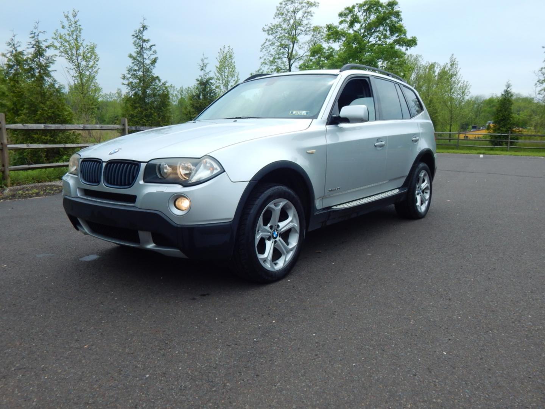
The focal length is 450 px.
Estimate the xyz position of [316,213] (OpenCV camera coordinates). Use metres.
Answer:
(0.39, 0.08, 4.00)

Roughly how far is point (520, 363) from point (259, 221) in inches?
74.5

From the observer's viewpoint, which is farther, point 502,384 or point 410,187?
point 410,187

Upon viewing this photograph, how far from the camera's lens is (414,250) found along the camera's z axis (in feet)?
15.1

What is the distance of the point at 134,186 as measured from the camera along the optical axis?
123 inches

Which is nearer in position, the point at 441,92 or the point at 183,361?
the point at 183,361

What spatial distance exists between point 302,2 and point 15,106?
3064 centimetres

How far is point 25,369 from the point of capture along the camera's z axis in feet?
7.71

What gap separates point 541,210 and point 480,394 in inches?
228

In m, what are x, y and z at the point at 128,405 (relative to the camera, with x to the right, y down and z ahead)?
(-0.66, 0.92, 2.05)

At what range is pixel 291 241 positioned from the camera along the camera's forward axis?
12.3 feet

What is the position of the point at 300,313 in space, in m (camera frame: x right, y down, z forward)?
(0.19, 0.74, 3.05)

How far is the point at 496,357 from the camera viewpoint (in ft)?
8.17

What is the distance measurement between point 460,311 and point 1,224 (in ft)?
18.1

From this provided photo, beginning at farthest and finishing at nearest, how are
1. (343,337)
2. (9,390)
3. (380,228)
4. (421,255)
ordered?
(380,228) → (421,255) → (343,337) → (9,390)

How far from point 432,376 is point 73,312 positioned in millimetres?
2298

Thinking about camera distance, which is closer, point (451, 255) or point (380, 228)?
point (451, 255)

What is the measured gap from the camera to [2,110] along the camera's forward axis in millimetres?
16953

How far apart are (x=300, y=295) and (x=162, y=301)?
1012mm

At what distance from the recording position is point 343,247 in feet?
15.6

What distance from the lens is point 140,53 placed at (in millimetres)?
18250

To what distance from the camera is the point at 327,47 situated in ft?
116

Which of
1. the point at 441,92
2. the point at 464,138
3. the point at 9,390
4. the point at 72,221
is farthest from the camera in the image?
the point at 441,92
